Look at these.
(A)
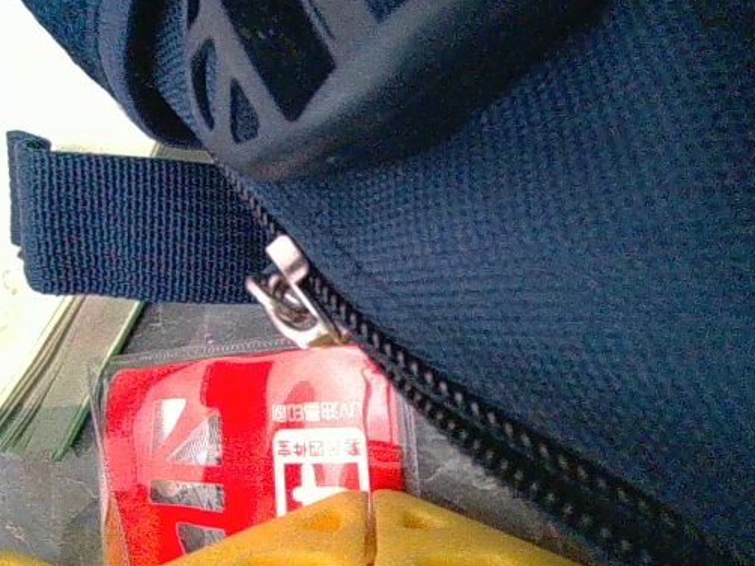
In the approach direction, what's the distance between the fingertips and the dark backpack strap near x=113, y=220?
roughly 2cm

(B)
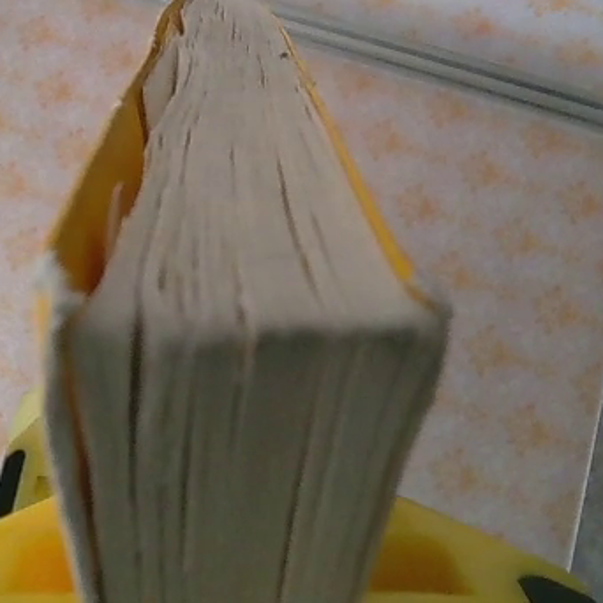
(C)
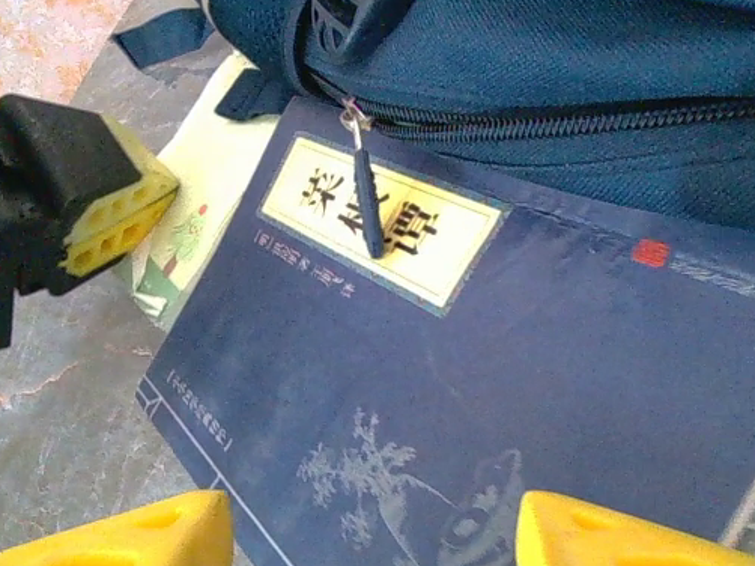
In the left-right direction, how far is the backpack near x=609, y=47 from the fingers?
right 4cm

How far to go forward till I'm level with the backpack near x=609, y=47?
roughly 5cm

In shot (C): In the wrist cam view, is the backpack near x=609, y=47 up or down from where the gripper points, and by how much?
up 7cm

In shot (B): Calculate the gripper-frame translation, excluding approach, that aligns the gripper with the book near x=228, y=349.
left 0cm, up 5cm

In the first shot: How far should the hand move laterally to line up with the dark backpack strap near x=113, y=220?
left 4cm

